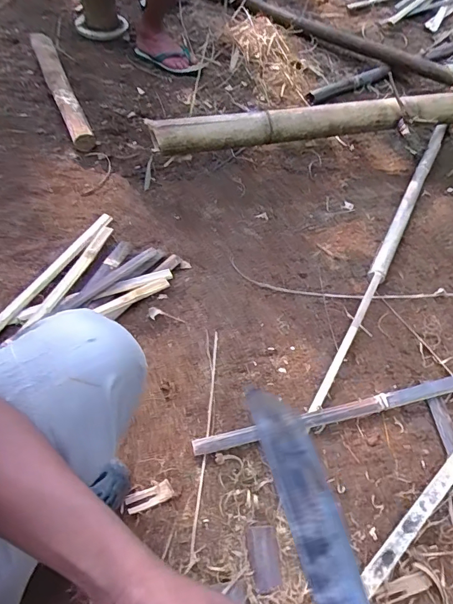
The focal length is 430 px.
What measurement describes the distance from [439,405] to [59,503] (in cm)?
75.1

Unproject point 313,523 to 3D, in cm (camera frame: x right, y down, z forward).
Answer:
(5.3, 13.5, 25.8)

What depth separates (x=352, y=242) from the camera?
3.675 ft

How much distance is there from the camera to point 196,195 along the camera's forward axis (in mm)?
1189

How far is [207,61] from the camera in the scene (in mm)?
1531

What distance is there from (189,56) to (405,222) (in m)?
0.95

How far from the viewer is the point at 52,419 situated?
39.2cm

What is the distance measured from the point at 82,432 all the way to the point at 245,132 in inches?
36.49

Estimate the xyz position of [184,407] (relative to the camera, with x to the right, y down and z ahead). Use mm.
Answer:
(-78, 200, 817)

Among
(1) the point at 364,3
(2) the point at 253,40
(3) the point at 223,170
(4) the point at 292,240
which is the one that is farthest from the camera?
(1) the point at 364,3

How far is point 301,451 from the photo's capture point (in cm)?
28.6

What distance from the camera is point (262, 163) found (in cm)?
130.5

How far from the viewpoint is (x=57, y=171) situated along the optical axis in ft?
3.93

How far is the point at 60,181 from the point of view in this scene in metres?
1.17

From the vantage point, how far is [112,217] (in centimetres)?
109.8

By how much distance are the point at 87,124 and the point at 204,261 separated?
0.56 metres

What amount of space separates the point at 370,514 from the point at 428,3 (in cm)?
226.4

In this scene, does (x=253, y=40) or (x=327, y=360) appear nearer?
(x=327, y=360)

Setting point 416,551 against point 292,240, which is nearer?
point 416,551

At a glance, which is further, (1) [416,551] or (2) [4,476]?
(1) [416,551]

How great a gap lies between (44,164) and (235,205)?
54.1 cm

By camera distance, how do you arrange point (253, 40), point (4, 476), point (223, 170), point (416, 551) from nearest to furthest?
1. point (4, 476)
2. point (416, 551)
3. point (223, 170)
4. point (253, 40)

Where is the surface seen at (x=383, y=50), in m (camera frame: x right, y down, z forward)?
(0.576, -0.916, 1.572)
